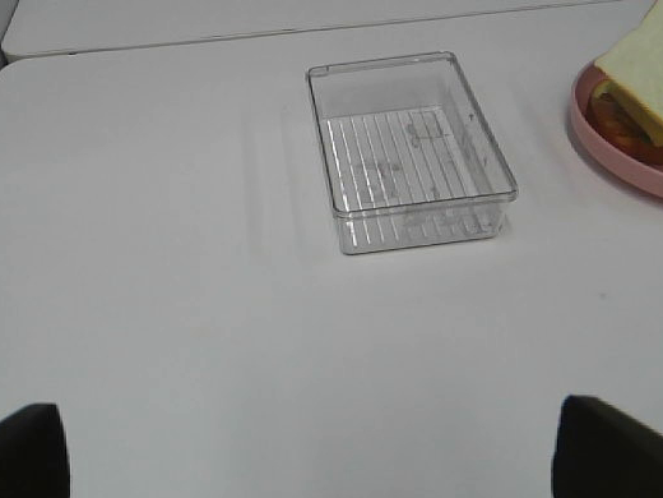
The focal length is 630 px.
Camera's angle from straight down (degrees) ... 43
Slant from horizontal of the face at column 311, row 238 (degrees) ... 0
